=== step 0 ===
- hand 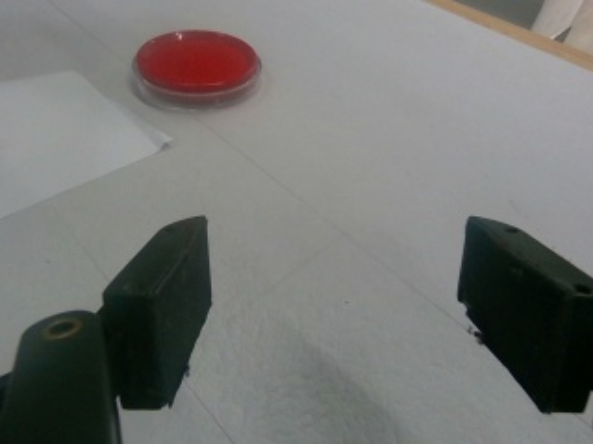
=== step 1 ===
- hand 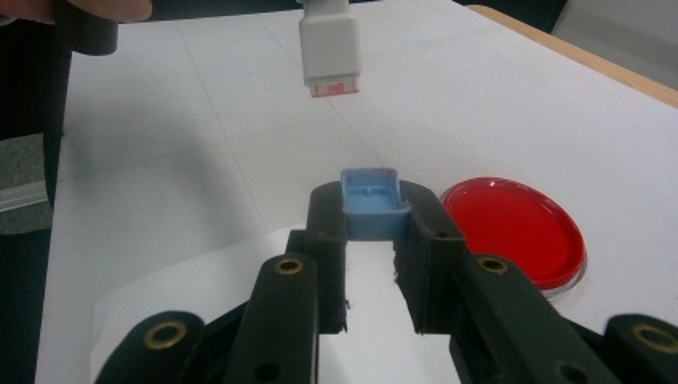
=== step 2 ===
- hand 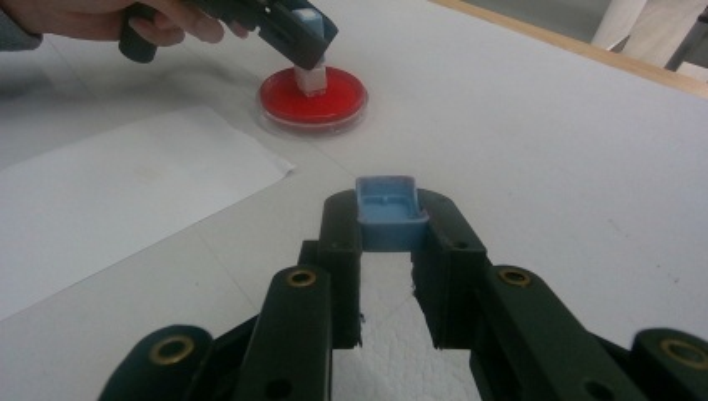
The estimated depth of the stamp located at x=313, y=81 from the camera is 0.251 m.
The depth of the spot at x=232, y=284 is 0.166 m.
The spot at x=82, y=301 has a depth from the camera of 0.157 m.
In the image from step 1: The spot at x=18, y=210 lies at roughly 0.940 m from the camera.
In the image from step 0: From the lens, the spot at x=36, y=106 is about 0.230 m away.
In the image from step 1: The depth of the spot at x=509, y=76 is 0.348 m.
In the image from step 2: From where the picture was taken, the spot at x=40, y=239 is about 0.178 m away.
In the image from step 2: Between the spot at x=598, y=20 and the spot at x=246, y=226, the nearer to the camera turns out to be the spot at x=246, y=226.
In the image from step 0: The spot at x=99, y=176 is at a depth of 0.197 m.
